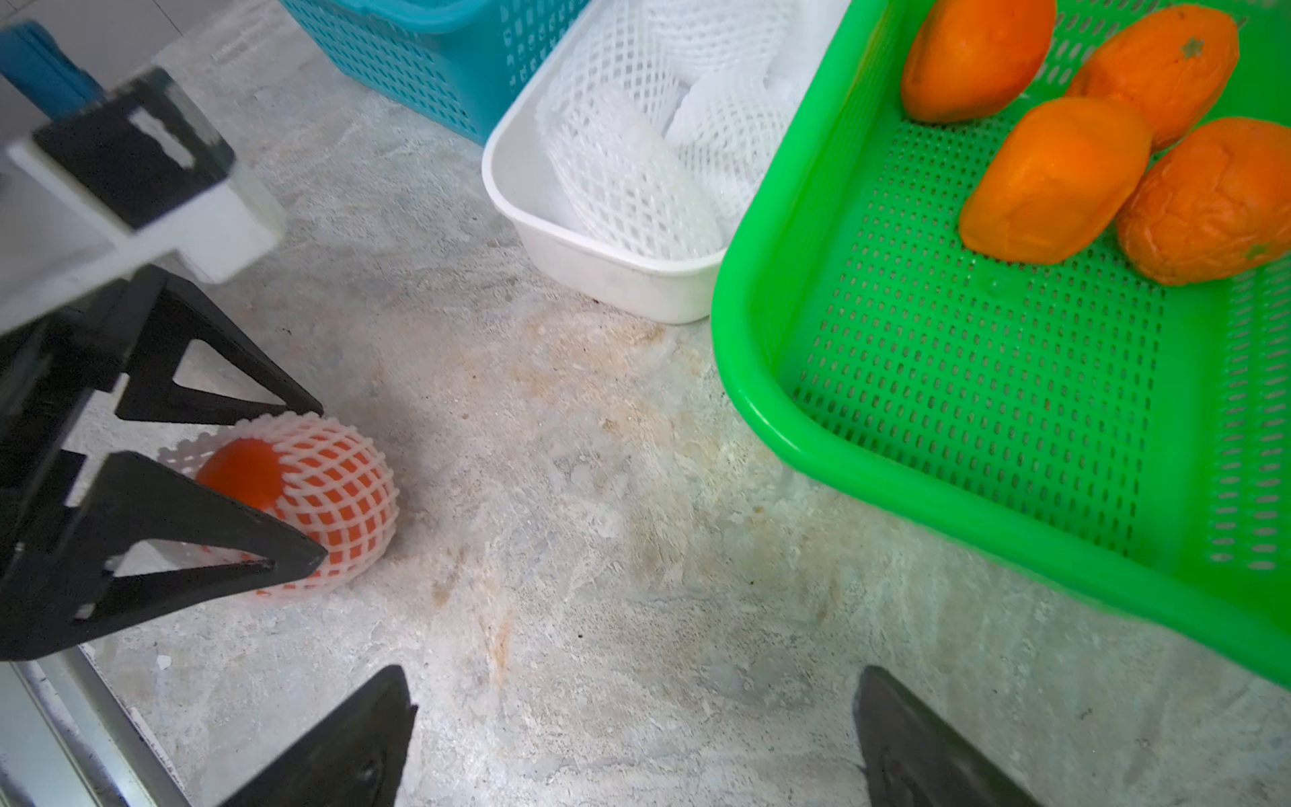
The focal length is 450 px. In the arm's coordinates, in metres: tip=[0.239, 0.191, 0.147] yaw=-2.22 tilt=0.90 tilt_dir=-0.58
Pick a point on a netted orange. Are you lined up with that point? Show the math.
Netted orange: pixel (337, 489)
Where the gripper would land if lowered vertically: (649, 666)
Error right in the picture ≈ -0.143 m
Error up in the picture ≈ 0.069 m
Picture right, in the arm's axes = (cos(yaw), sin(yaw)) = (cos(-2.22), sin(-2.22)) = (-0.605, -0.797)
Picture up, in the arm's axes = (-sin(yaw), cos(yaw)) = (0.797, -0.605)
Move = error right · picture right + error up · picture up = -0.143 · (-0.605, -0.797) + 0.069 · (0.797, -0.605) = (0.142, 0.072) m
Target = tip + move = (0.239, 0.191) + (0.142, 0.072) = (0.381, 0.263) m
Distance to move = √(0.142² + 0.072²) = 0.159 m
Lined up (within 0.02 m)? 0.159 ≥ 0.02, so no
